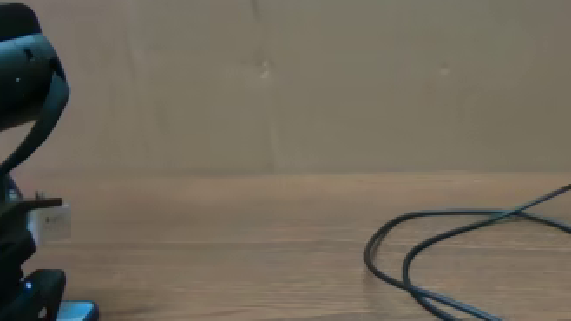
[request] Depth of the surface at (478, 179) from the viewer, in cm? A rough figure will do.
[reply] 57 cm
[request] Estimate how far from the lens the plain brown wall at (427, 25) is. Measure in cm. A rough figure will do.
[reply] 55 cm
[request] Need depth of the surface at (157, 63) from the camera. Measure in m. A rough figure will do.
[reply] 0.64 m
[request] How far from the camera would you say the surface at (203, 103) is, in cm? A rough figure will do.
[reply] 65 cm
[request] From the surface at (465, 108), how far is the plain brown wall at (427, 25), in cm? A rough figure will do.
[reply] 9 cm
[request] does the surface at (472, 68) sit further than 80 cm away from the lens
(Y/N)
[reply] N
